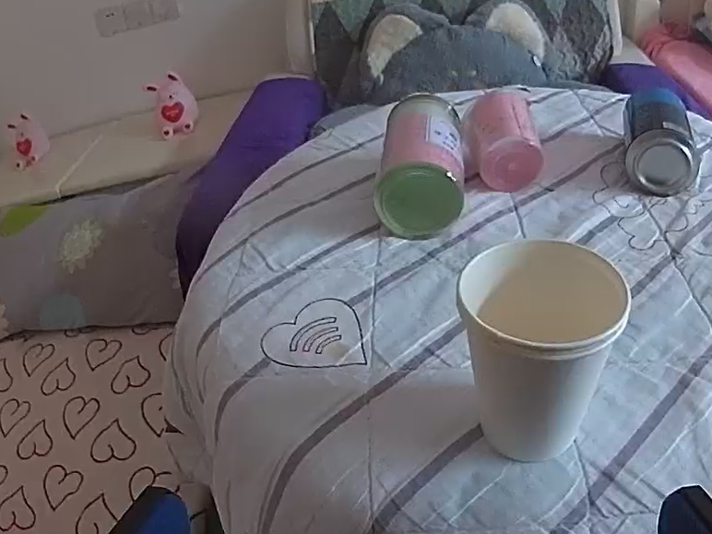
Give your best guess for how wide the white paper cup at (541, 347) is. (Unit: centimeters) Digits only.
6.5

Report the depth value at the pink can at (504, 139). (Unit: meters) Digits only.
0.431

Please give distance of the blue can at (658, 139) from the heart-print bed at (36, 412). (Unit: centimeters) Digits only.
107.5

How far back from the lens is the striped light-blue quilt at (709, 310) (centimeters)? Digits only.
34.2

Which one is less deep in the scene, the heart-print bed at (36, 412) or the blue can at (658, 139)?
blue can

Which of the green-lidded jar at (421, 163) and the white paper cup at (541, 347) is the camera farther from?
green-lidded jar

